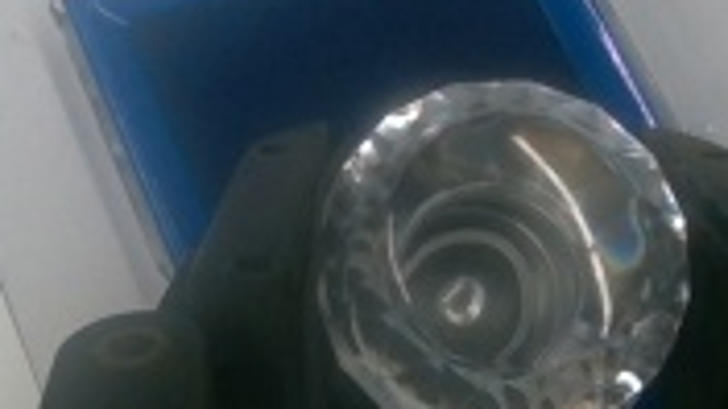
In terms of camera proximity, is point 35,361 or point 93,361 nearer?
point 93,361

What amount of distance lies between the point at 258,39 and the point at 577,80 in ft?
0.179

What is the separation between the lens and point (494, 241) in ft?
0.294

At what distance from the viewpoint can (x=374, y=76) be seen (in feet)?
0.497

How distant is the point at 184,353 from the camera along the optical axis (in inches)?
2.87

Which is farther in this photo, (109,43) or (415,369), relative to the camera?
(109,43)

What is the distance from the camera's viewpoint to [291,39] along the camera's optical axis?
15.3cm

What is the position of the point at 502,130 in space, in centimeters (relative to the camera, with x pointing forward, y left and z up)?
(8.8, -1.4, 0.7)

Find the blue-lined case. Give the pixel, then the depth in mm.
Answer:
(221, 64), 151 mm

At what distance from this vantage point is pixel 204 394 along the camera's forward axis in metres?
0.069

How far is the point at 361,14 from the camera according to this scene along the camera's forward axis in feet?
0.505

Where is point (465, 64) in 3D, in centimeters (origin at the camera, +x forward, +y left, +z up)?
(15.2, -1.7, 2.4)

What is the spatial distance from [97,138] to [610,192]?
0.106m

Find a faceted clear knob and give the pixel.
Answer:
(502, 266)

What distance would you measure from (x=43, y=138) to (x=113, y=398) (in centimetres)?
10.6

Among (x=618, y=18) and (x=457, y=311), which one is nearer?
(x=457, y=311)

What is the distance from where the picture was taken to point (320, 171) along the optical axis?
96 mm

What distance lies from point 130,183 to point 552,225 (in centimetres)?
9.4

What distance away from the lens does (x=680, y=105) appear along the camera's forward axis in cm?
16.6
